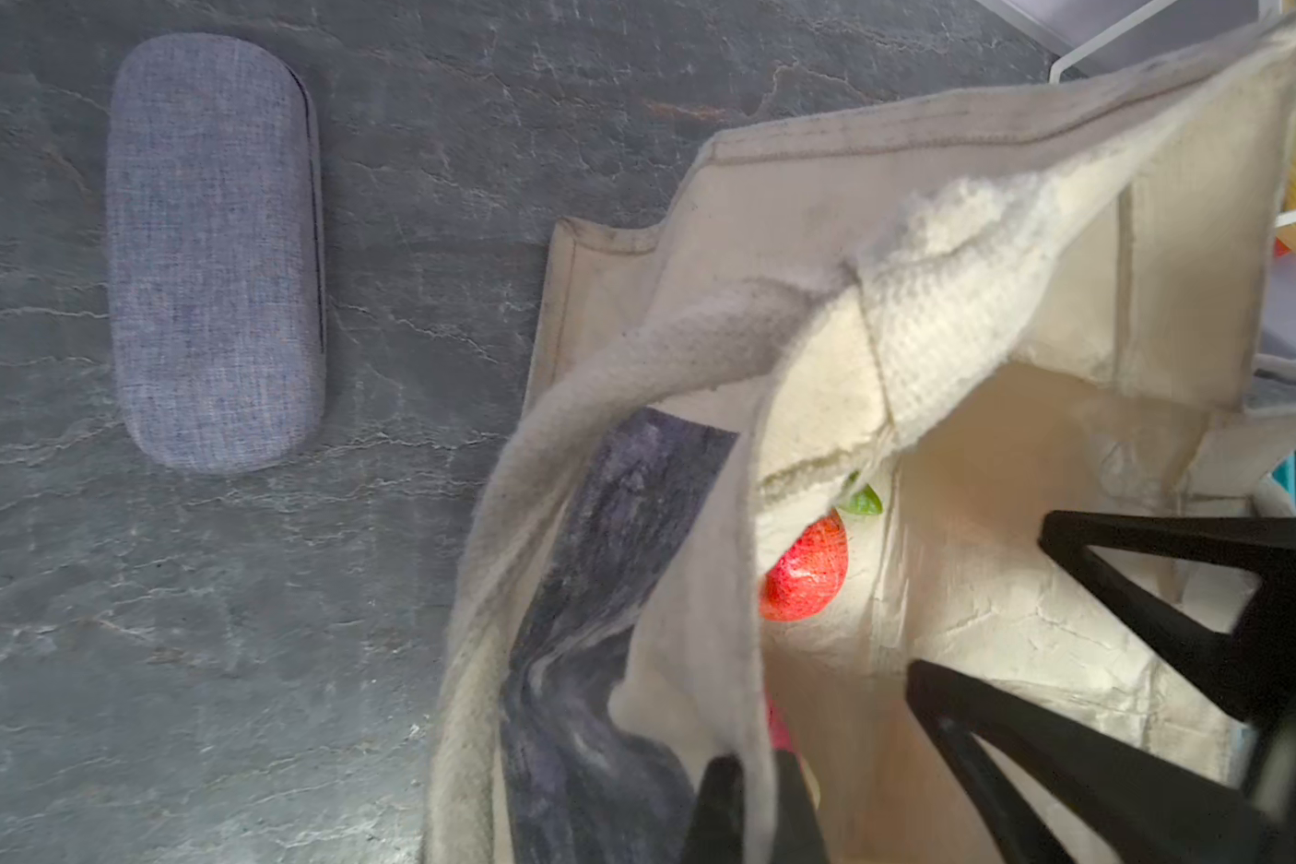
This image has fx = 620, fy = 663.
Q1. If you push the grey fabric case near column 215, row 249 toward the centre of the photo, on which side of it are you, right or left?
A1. left

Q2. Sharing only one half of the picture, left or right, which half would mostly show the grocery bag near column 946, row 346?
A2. right

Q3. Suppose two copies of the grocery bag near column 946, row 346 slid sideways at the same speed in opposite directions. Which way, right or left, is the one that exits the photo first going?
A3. right

